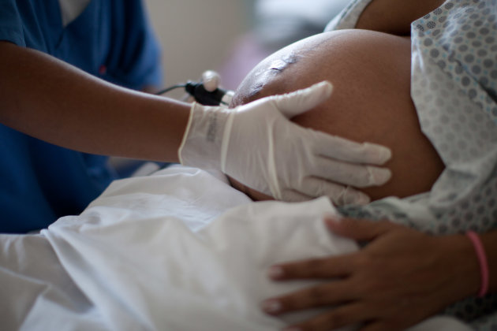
[request] The white latex glove seen at (282, 150) less wide than 30 cm?
[reply] yes
[request] Give the true size of the white latex glove seen at (282, 150) along its longest axis.
[reply] 21.9 cm
